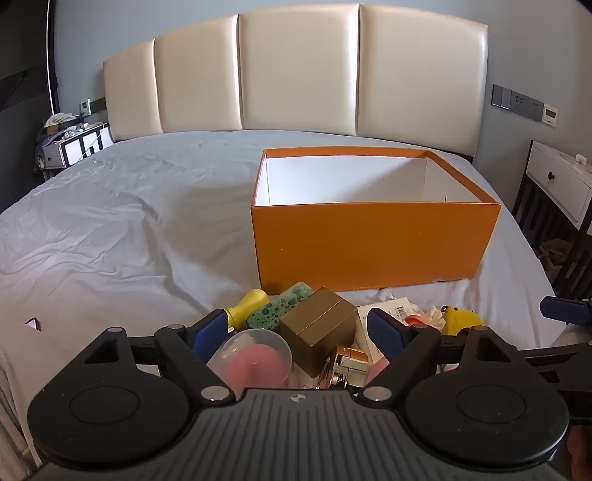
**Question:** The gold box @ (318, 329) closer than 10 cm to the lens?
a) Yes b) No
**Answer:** b

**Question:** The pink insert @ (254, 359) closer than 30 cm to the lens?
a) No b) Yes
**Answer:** b

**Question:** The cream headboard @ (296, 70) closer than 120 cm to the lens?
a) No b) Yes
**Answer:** b

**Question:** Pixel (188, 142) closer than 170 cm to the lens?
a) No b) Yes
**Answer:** b

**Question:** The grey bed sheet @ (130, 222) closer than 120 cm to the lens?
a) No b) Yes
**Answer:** b

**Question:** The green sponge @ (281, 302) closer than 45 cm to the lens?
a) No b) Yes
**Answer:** b

